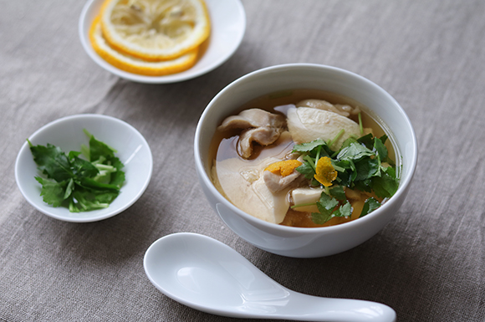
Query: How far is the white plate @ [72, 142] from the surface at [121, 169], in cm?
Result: 3.7 centimetres
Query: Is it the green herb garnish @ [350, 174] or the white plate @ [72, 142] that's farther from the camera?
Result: the white plate
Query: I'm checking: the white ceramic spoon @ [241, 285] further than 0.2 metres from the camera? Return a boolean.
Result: true
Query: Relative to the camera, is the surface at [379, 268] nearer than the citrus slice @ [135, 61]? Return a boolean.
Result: true
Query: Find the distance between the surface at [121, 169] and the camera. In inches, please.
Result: 14.7 inches
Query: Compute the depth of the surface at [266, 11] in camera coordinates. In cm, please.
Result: 47.1 centimetres
